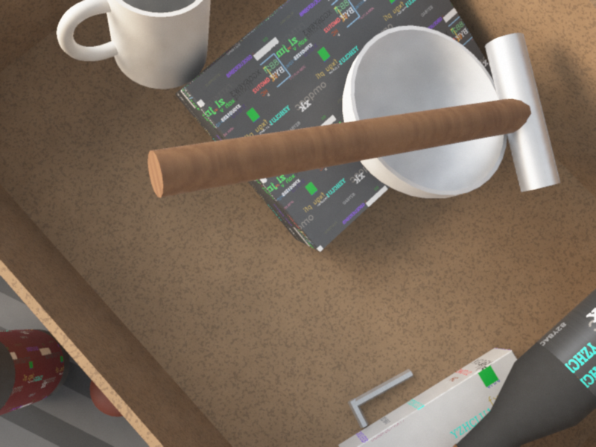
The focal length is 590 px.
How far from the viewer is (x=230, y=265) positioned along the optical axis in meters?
0.520

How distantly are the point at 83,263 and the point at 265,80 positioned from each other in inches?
8.89

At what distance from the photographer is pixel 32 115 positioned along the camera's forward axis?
530 millimetres

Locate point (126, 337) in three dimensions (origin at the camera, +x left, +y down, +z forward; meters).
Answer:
(0.136, 0.091, 0.471)

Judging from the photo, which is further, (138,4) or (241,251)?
(241,251)

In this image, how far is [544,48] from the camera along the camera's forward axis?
1.518 ft

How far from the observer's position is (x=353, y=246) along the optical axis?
1.736 ft

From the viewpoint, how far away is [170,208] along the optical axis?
52.5 cm

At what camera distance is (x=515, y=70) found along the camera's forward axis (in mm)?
418

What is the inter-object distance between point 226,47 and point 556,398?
402 mm

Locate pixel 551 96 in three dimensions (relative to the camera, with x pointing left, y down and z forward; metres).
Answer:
(-0.212, -0.106, 0.496)

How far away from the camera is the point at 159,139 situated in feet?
1.752

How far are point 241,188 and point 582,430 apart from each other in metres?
0.364

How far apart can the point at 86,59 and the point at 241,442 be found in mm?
326

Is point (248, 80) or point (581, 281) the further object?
point (581, 281)

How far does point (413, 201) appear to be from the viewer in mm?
539

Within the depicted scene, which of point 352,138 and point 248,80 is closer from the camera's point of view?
point 352,138

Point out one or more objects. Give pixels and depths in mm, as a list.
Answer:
- hammer (378, 136): 357 mm
- mug (145, 38): 396 mm
- hex key (375, 393): 503 mm
- bowl (417, 85): 471 mm
